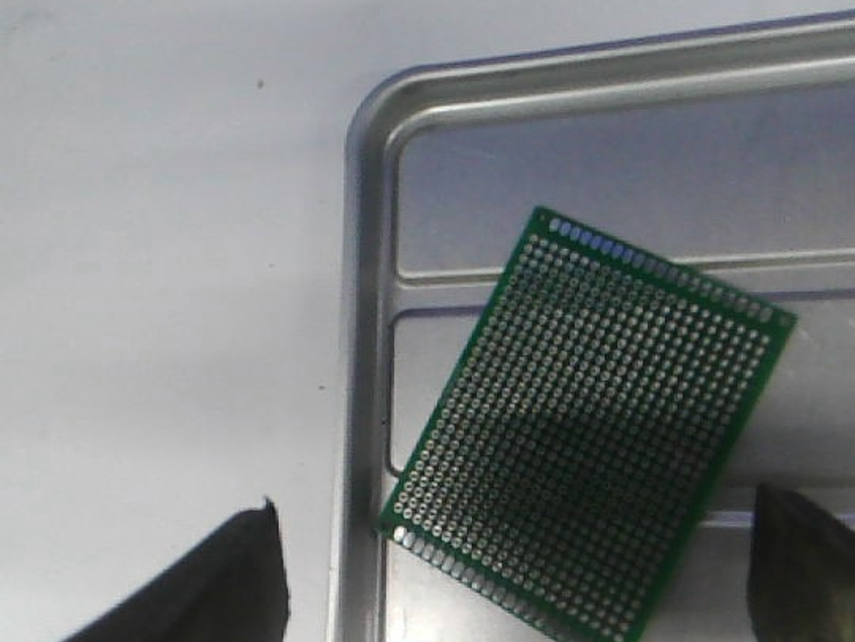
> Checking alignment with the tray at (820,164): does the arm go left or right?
Right
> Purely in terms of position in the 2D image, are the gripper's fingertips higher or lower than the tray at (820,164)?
Lower
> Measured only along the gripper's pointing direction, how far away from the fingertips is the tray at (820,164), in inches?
2.7in
